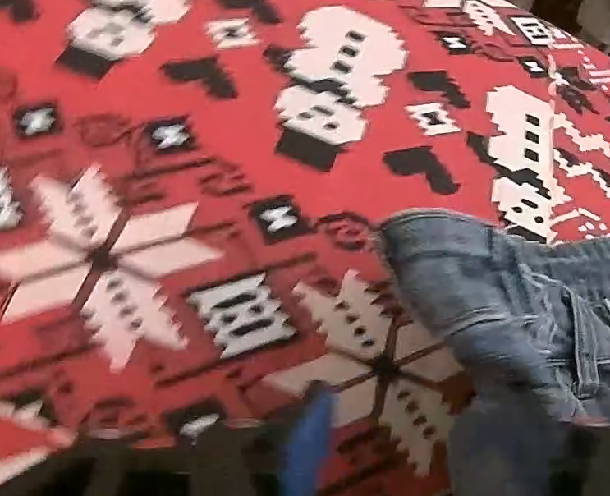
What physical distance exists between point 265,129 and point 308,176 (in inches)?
1.37

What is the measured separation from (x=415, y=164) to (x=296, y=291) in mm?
108

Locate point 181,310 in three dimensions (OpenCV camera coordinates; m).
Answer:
(-0.051, 0.025, 0.247)

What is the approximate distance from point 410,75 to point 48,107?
0.702ft

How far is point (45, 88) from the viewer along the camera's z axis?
28.6cm

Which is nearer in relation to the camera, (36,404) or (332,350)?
(36,404)

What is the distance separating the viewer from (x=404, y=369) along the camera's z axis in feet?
0.851

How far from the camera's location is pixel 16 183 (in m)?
0.256

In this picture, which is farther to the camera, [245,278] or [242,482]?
[245,278]

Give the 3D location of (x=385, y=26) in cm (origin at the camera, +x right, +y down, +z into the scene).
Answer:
(5.0, -14.7, 38.6)

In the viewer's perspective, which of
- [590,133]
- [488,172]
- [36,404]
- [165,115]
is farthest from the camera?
[590,133]

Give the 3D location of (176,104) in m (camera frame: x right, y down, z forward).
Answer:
(-0.067, -0.072, 0.303)

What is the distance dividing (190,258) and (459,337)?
0.131m

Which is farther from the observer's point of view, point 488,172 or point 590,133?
point 590,133

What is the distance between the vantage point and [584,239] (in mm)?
314

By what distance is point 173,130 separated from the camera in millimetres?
295

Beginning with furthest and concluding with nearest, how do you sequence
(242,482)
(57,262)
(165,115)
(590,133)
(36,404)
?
(590,133), (165,115), (57,262), (36,404), (242,482)

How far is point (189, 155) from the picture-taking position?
0.289m

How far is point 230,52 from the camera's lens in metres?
0.334

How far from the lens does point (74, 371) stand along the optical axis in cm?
22.2

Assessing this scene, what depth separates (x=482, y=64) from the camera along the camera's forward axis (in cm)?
39.5

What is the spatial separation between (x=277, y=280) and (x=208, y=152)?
0.075 m

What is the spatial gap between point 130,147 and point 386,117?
14.4cm
